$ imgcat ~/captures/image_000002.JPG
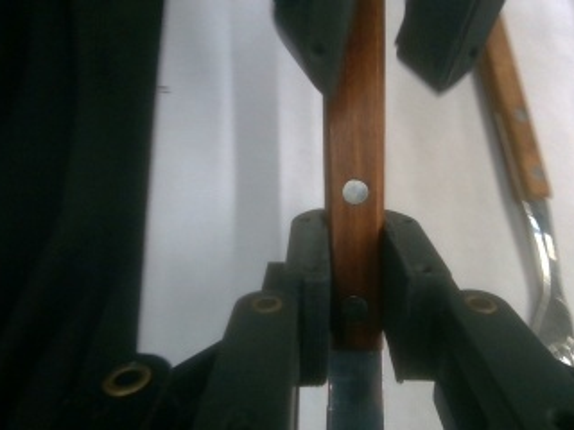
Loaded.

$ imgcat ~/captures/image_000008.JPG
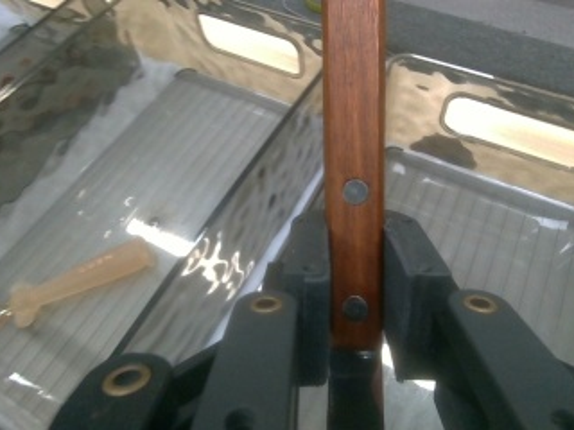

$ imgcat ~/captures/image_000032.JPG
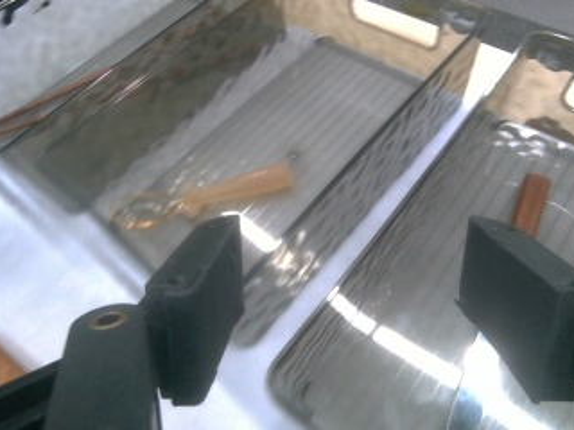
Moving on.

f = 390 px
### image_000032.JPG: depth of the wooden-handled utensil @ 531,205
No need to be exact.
Roughly 25 cm.

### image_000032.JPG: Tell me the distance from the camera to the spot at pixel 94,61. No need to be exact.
Roughly 40 cm.

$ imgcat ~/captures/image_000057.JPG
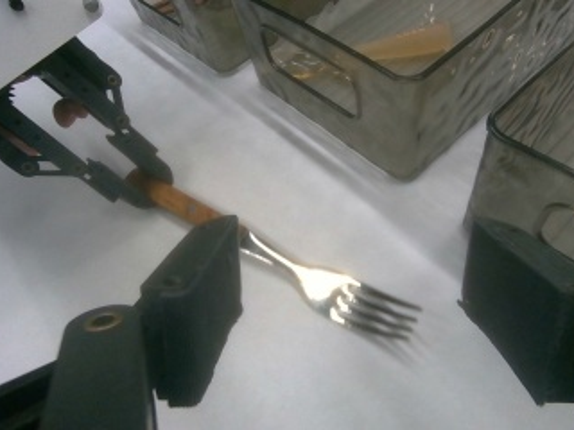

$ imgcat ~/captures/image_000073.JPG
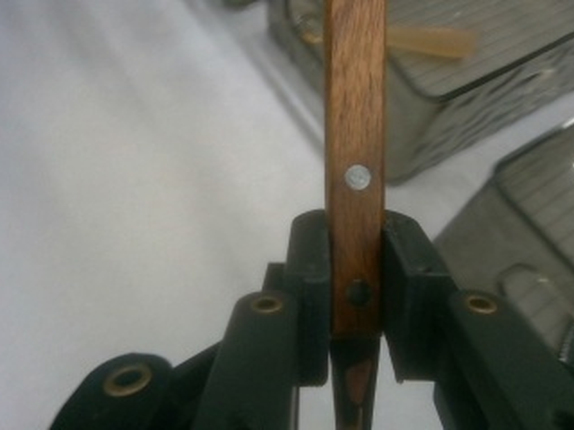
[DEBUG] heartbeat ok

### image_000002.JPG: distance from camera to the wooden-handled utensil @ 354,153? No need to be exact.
Roughly 8 cm.

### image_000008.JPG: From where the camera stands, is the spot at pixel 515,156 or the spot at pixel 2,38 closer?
The spot at pixel 515,156.

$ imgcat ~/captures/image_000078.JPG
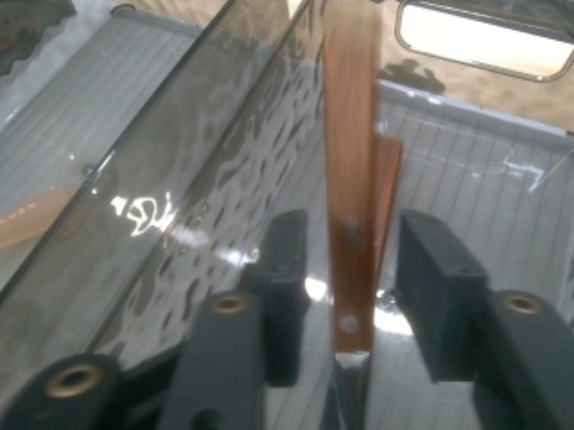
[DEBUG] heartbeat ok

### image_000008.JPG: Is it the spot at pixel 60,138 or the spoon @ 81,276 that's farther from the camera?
The spot at pixel 60,138.

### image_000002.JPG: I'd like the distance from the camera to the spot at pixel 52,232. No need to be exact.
Roughly 13 cm.

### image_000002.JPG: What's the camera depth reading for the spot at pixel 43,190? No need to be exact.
Roughly 14 cm.

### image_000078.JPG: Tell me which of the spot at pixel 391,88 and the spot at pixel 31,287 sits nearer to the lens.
The spot at pixel 31,287.

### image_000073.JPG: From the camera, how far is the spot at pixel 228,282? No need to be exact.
Roughly 20 cm.

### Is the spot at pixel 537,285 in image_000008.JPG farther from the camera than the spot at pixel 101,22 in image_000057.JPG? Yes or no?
No.

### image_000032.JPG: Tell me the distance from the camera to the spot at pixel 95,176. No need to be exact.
Roughly 29 cm.

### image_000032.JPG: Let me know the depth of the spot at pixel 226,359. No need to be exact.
Roughly 24 cm.

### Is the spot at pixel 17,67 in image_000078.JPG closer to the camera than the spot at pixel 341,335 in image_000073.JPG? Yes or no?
No.

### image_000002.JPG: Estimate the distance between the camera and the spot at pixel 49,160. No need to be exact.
Roughly 14 cm.

